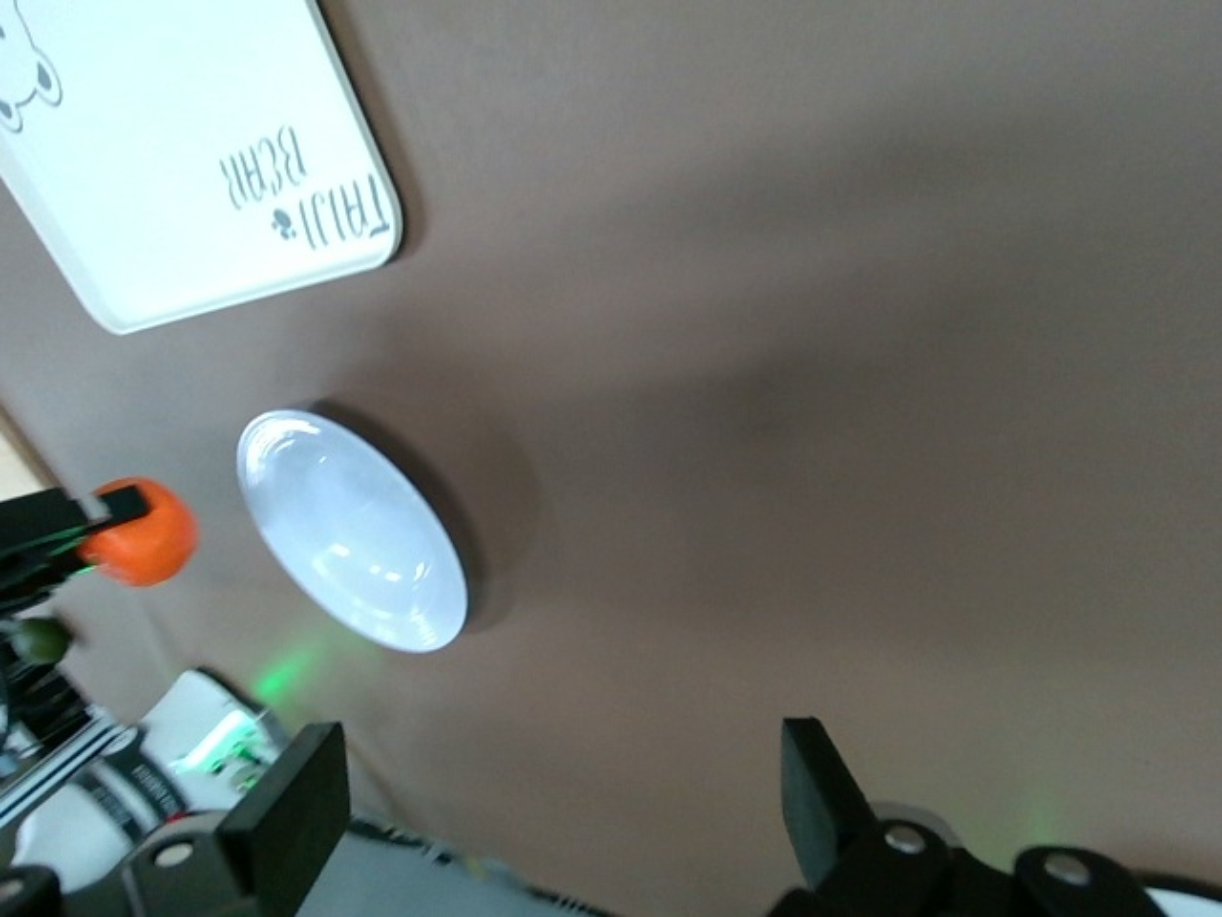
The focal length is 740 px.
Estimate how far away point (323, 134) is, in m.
0.404
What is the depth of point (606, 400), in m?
0.410
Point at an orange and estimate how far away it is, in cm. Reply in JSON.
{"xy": [146, 532], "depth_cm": 44.0}
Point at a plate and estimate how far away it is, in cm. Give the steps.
Position in the image: (354, 528)
Edges: (247, 426), (457, 635)
Span in pixels = √((457 − 247)² + (635 − 426)²) = 296 px
Actual span ≈ 21.6 cm
Distance = focal length × actual span / span in pixels = 740 × 21.6 / 296 = 54.0 cm
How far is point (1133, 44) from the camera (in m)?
0.232
